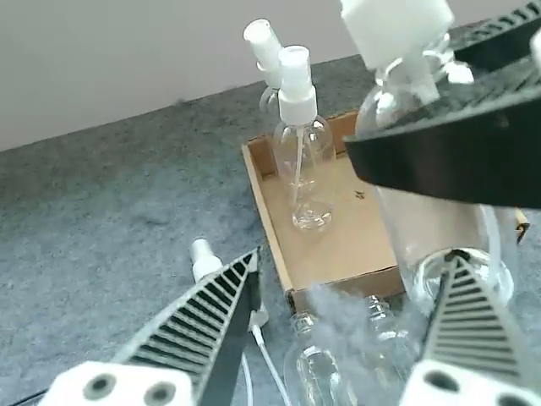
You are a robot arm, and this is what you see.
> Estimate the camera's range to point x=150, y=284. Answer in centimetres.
around 29.6 centimetres
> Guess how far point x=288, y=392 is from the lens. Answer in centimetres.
around 22.7 centimetres
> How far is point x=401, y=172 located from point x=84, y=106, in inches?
around 17.7 inches
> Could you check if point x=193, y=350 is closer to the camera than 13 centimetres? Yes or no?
yes
